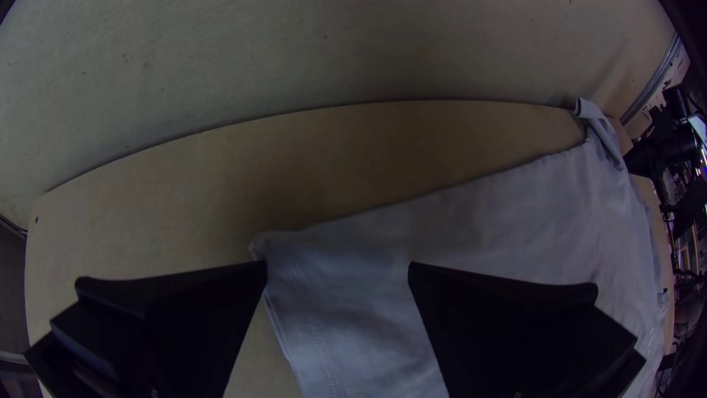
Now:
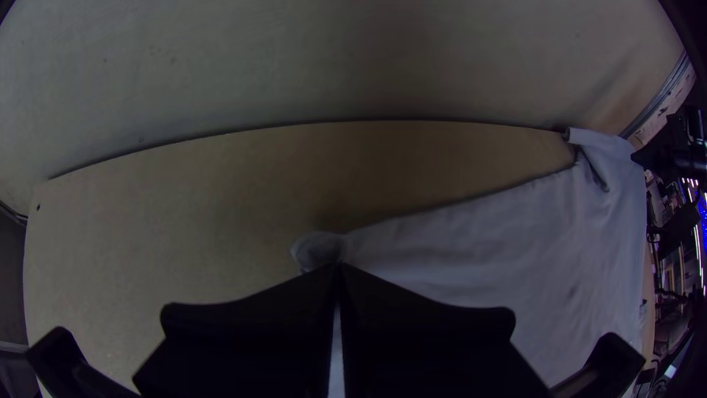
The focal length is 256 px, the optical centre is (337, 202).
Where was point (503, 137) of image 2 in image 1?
[505, 114]
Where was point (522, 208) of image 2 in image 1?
[532, 188]
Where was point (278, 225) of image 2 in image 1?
[253, 220]
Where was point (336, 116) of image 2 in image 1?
[319, 104]
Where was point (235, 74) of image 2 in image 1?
[206, 71]
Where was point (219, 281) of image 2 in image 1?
hidden
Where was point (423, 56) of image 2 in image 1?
[402, 30]
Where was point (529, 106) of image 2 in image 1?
[531, 80]
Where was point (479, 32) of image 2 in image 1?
out of view
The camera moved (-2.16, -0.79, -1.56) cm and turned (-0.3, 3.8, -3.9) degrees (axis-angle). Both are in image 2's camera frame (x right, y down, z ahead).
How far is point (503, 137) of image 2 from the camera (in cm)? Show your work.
Match in image 1: (505, 114)
Lens distortion: too large to triangulate
Estimated depth ≈ 24.2 cm
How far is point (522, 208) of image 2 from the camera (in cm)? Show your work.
Match in image 1: (532, 188)
Lens distortion: too large to triangulate
Estimated depth ≈ 20.2 cm
